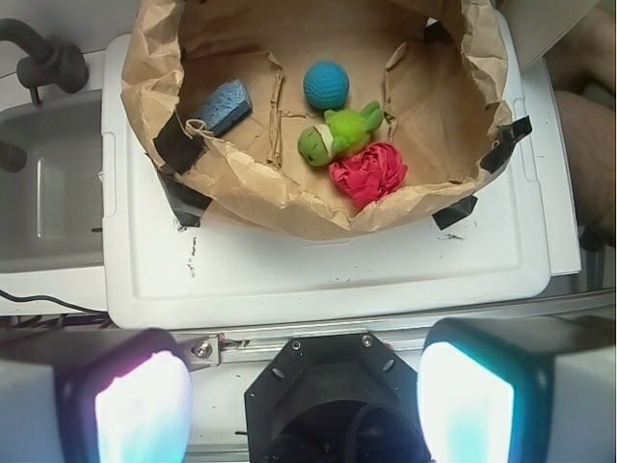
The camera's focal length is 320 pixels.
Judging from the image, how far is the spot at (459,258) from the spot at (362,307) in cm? 9.9 cm
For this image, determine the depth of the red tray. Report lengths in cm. No red tray in view
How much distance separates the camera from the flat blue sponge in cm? 27.9 cm
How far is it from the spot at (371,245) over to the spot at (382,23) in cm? 21.0 cm
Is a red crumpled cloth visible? Yep
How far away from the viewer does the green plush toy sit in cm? 26.4 cm
